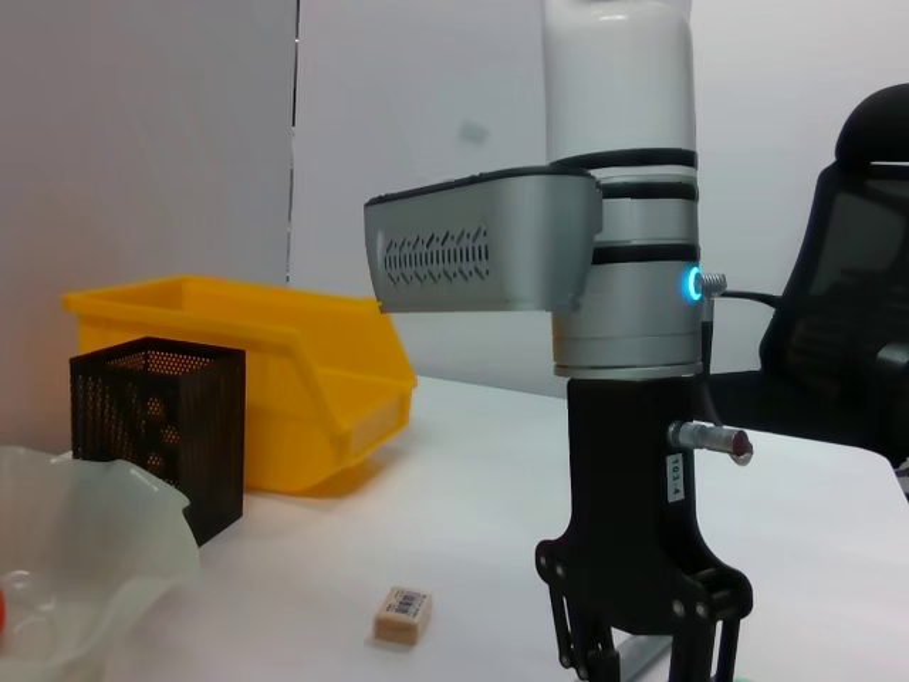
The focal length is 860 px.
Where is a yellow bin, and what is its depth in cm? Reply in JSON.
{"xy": [307, 377], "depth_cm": 55.0}
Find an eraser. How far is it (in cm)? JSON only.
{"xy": [404, 613], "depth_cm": 42.7}
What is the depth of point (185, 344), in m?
0.541
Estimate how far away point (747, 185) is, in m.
2.439
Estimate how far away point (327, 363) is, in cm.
68.7
